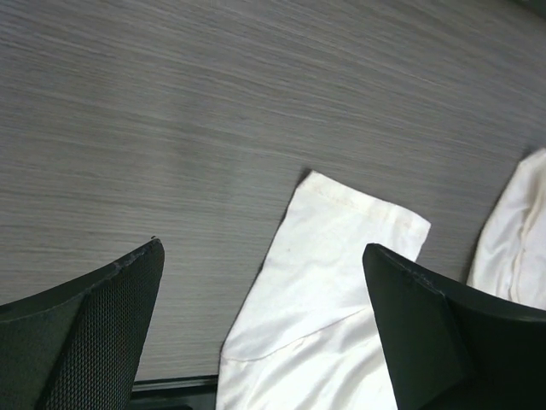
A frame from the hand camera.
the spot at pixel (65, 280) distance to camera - 26 cm
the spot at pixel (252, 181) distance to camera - 30 cm
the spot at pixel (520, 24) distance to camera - 39 cm
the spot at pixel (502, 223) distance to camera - 45 cm
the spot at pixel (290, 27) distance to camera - 28 cm
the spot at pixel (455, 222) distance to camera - 41 cm
